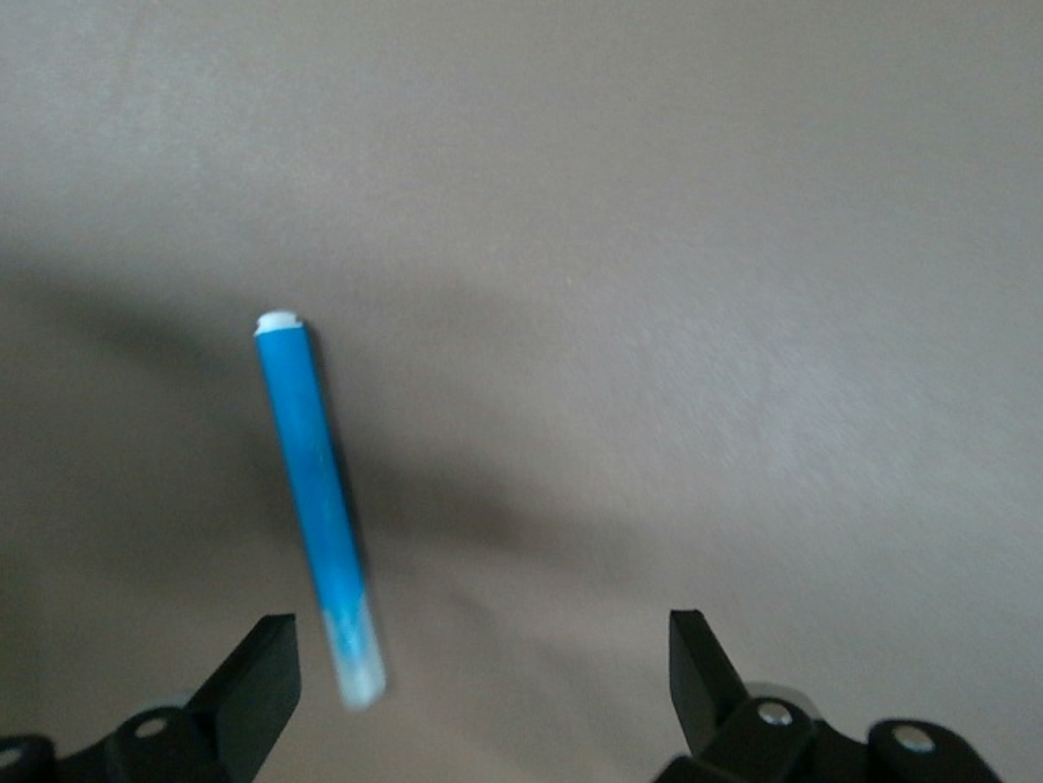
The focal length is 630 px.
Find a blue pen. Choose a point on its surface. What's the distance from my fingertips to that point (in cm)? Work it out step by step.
Where the fingertips would meet: pixel (483, 624), depth ≈ 16.4 cm
Blue pen: pixel (323, 508), depth ≈ 20.2 cm
Forward = object depth − fingertip depth = 20.2 − 16.4 = 3.8 cm
Right of the fingertips ≈ -5.4 cm
Down from the fingertips ≈ -2.3 cm
Distance = √(forward² + right² + down²) = √(3.8² + (-5.4)² + (-2.3)²) = 7.0 cm
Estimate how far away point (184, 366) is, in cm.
20.9
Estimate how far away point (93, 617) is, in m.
0.217
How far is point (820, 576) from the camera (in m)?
0.215
